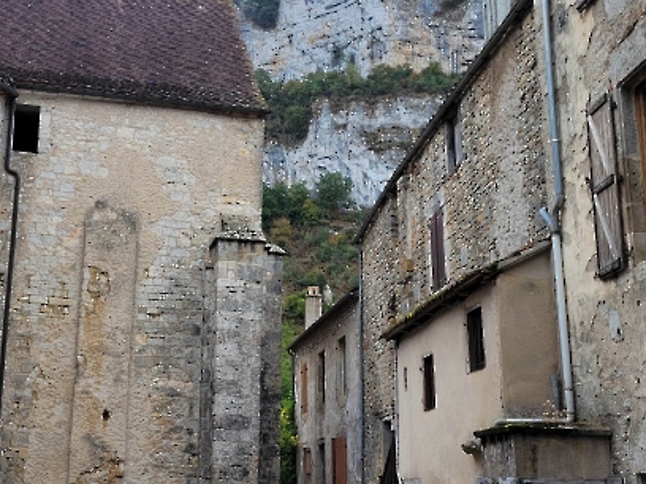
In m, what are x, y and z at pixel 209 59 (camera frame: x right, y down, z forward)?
(-2.39, -3.83, 17.13)

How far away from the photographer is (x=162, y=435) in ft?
45.5

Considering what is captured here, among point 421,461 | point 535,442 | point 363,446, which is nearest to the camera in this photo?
point 535,442

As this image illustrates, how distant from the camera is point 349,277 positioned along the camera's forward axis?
3900cm

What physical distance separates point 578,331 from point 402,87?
45.1 metres

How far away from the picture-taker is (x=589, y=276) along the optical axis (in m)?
7.60

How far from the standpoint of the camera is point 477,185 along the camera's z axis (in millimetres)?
11514

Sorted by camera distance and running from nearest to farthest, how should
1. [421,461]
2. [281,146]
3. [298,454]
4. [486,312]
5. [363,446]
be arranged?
[486,312] < [421,461] < [363,446] < [298,454] < [281,146]

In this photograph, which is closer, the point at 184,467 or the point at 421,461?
the point at 421,461

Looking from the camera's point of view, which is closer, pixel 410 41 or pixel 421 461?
pixel 421 461

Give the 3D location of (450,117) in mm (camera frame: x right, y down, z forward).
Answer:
(1899, -1872, 12842)

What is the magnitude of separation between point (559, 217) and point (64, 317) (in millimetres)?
9027

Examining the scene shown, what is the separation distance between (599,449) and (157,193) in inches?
397

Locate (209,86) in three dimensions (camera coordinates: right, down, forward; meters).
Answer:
(-2.27, -3.11, 16.26)

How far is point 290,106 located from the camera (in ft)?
172

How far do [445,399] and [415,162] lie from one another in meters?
6.41

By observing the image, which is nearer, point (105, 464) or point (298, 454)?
point (105, 464)

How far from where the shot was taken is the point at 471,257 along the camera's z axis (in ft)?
38.2

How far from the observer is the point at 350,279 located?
3878 centimetres

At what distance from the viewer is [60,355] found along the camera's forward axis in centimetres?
1370

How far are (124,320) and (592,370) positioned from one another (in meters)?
9.03

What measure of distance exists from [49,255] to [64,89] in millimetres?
3178

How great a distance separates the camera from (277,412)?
1444 centimetres
